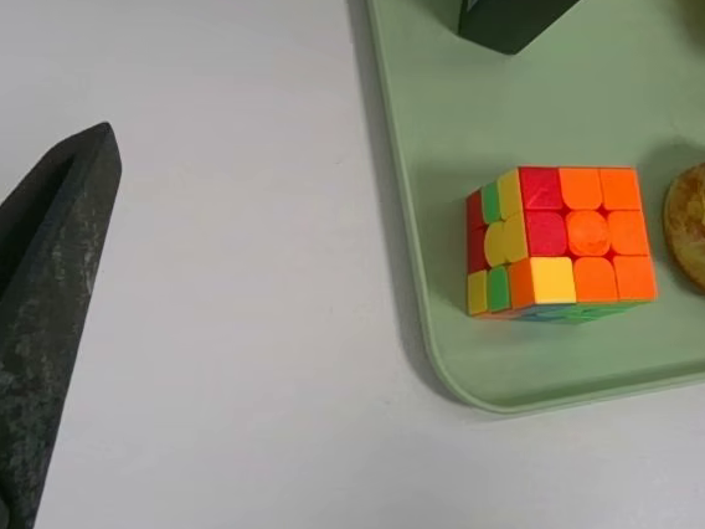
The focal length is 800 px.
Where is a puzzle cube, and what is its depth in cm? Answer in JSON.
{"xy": [559, 242], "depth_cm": 31.0}
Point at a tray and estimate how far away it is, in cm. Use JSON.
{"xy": [647, 75], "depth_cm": 41.7}
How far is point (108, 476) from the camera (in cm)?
29.7
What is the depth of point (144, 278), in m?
0.322
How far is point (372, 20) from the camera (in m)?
0.376
